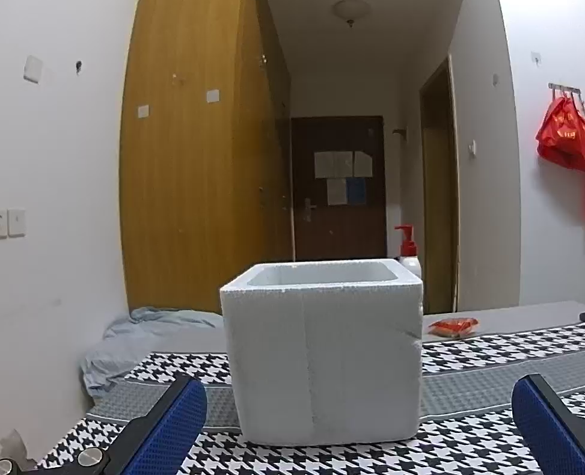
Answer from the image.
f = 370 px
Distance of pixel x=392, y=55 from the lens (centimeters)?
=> 338.6 centimeters
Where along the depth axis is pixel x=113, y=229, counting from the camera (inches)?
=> 64.0 inches
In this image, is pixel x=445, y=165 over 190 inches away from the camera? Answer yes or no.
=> no
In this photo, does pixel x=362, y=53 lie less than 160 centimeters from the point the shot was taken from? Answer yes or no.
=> no
